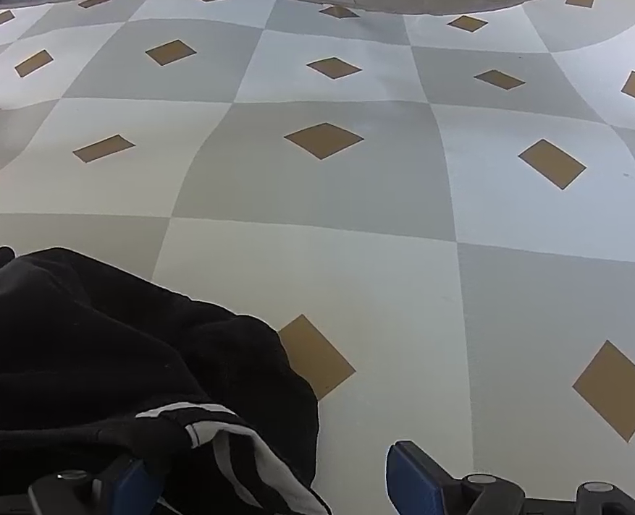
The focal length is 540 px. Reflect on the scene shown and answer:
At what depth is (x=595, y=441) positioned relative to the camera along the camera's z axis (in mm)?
234

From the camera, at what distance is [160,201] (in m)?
0.334

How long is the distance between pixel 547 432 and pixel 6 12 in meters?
0.890

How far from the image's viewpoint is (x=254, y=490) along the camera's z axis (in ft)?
0.462

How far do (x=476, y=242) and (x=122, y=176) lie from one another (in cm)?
23.9

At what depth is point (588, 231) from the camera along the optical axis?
33.4cm

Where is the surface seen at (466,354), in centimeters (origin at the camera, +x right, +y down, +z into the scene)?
(7.7, 4.8, 26.9)

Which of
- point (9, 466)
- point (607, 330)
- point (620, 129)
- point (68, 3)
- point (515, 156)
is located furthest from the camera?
point (68, 3)

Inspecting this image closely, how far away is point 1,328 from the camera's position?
5.66 inches

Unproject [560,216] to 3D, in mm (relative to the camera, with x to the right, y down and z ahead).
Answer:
(165, -31, 341)

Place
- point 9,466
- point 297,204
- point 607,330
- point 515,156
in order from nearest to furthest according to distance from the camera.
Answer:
point 9,466 → point 607,330 → point 297,204 → point 515,156

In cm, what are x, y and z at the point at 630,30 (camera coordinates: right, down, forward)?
(37.9, -28.4, 53.3)

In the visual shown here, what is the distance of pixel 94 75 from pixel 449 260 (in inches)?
15.94

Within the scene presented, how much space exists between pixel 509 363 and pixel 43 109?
457 millimetres

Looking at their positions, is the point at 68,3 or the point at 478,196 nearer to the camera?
the point at 478,196

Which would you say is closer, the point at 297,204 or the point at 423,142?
the point at 297,204

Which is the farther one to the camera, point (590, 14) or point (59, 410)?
point (590, 14)

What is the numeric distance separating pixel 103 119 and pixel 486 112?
1.092 feet

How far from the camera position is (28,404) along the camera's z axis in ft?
0.445

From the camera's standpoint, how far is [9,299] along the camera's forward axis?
0.147 m

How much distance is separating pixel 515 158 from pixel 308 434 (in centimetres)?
27.6

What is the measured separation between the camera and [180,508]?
0.138m

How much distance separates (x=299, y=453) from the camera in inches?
7.50
